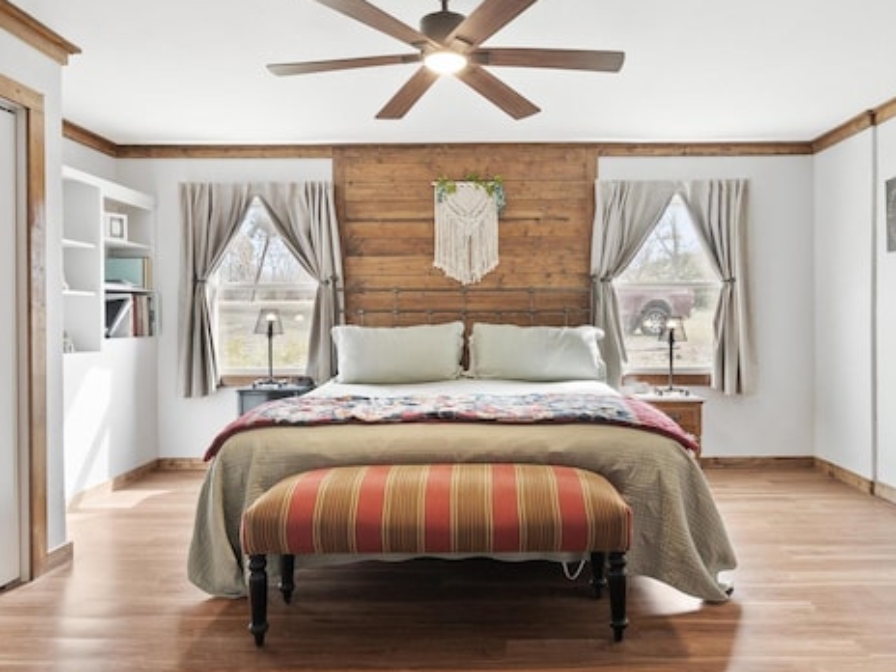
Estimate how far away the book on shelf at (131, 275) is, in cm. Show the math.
Edge pixels: (104, 272), (151, 272)
Actual size: about 32.9 cm
Size in pixels = 151 - 104 = 47 px
Focal length: about 770 px
Distance from the camera = focal length * actual size / size in pixels = 770 * 32.9 / 47 = 539.0 cm
